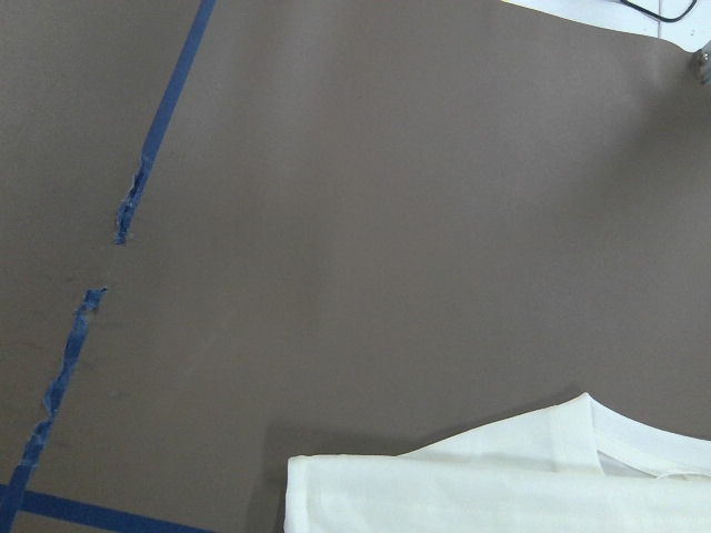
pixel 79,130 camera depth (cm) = 32.5
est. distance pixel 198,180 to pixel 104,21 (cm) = 13.5
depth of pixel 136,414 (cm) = 28.1
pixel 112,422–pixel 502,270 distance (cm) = 24.6
